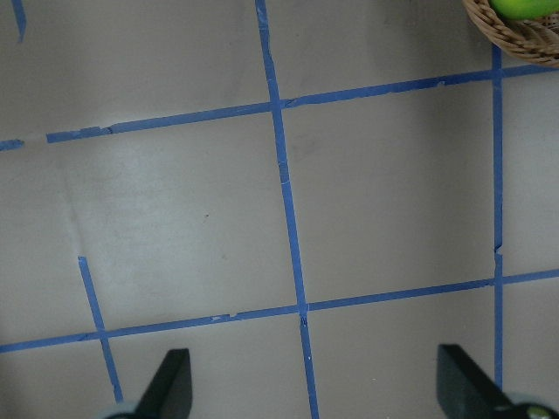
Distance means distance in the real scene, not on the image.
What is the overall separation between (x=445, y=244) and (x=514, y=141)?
0.14m

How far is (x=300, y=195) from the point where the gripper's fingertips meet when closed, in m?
0.30

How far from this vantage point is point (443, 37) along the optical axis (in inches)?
16.37

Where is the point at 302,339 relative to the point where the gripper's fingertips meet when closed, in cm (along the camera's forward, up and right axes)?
(33.7, -10.1, 1.4)

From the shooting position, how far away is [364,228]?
464 millimetres

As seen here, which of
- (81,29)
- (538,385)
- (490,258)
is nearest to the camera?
(81,29)

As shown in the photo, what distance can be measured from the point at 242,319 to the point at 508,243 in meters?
0.33

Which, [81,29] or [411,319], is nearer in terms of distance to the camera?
[81,29]

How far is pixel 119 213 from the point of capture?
455 millimetres

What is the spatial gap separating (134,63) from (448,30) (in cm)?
32.4

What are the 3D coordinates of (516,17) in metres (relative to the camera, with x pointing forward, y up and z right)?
(0.358, 0.170, 0.208)

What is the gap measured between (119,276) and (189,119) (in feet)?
0.66

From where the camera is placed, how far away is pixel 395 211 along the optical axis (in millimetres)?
460

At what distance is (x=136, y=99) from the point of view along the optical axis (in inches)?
16.78

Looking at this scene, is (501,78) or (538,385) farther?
(538,385)

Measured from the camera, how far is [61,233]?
0.46 m

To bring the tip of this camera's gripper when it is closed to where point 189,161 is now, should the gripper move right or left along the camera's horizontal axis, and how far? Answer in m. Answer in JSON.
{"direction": "left", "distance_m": 0.112}

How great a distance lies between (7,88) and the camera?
1.383 ft

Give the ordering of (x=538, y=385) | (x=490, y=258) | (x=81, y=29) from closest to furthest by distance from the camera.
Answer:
1. (x=81, y=29)
2. (x=490, y=258)
3. (x=538, y=385)

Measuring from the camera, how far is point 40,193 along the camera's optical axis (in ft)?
1.47

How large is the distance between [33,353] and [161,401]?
48.7cm

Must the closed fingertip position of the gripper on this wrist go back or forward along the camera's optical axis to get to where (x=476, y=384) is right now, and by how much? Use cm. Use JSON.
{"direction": "back", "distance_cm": 4.4}

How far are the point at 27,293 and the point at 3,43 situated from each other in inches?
10.94

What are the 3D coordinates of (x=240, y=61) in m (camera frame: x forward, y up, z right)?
(0.419, 0.153, -0.042)

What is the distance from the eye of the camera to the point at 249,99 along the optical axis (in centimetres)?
42.8

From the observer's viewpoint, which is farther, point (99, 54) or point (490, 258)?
point (490, 258)

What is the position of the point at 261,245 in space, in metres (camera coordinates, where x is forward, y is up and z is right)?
(0.467, -0.042, -0.023)
